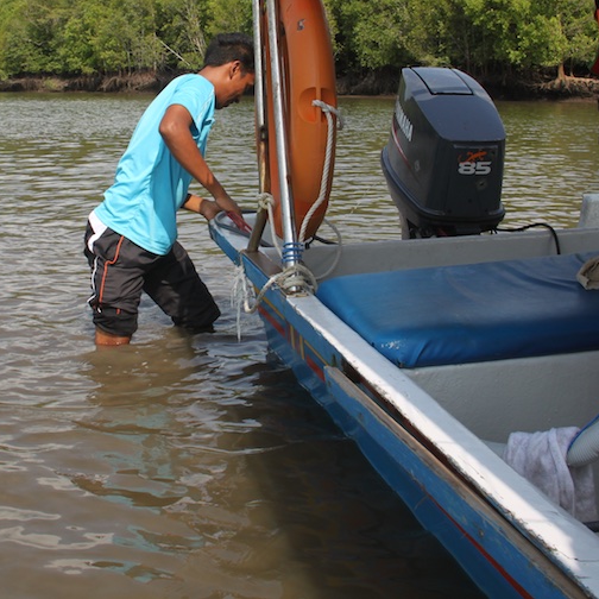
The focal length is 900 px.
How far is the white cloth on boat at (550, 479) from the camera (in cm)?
239.6
